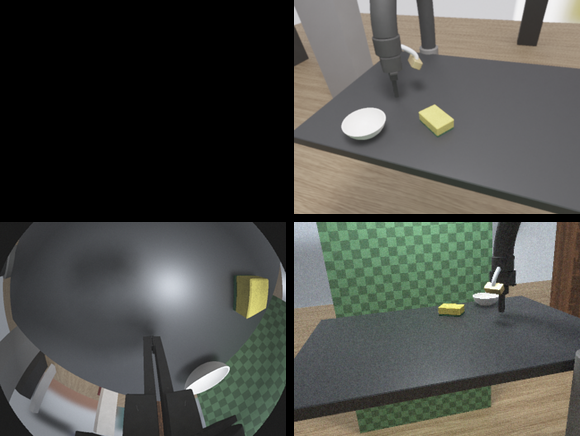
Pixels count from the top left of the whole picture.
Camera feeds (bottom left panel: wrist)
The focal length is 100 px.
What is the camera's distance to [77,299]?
3.65 inches

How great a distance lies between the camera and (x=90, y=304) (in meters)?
0.10

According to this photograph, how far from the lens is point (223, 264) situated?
70 mm

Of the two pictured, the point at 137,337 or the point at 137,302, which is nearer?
the point at 137,302

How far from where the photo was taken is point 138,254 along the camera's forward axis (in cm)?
7.3

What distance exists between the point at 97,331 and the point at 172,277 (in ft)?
0.36

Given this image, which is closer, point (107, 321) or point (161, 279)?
point (161, 279)

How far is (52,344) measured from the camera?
13.0 cm

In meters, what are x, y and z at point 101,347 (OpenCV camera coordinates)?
(-0.062, 0.028, 0.131)

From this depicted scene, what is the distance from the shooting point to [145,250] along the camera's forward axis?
71 mm

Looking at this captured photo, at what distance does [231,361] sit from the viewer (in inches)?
14.63

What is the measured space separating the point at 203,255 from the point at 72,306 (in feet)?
0.56

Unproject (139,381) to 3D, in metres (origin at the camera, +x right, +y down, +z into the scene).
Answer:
(-0.008, 0.112, 0.183)

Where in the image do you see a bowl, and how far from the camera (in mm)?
[208, 379], 178 mm

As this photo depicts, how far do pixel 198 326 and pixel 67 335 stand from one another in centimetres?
19.7

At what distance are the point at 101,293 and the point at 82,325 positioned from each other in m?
0.05

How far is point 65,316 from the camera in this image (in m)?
0.10
